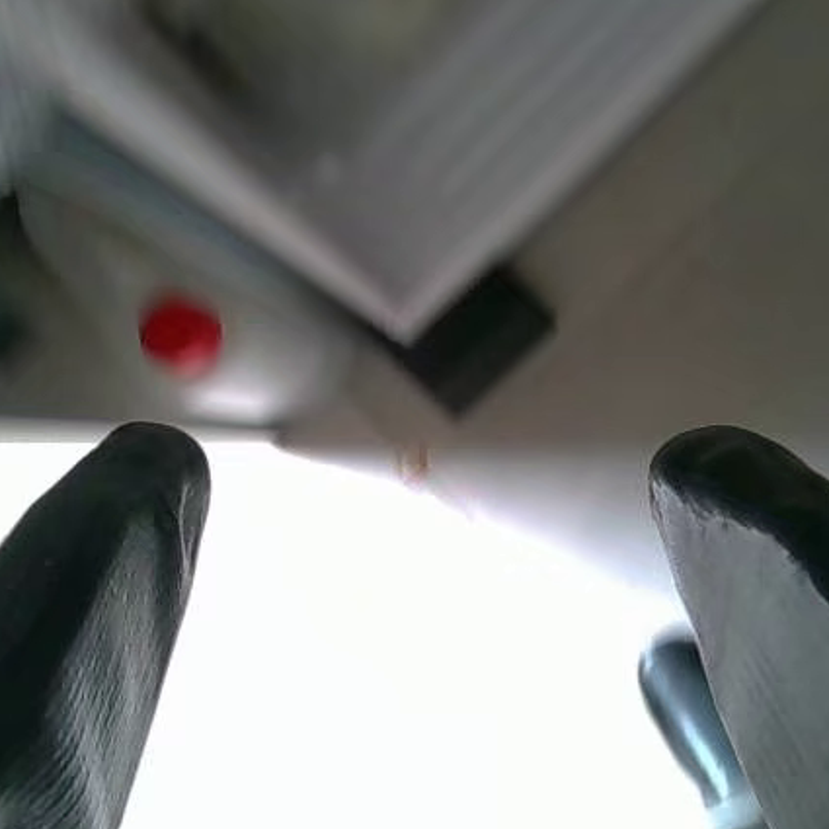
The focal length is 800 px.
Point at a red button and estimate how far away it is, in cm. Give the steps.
Position in the image: (180, 328)
Edges: (143, 312), (217, 357)
Span in pixels = sqrt((217 - 143)^2 + (357 - 312)^2) = 87 px
True span: about 4.7 cm
Depth = focal length * true span / span in pixels = 800 * 4.7 / 87 = 43.2 cm
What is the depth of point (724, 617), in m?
0.09
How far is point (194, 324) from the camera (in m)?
0.43
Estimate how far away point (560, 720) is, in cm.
62.6
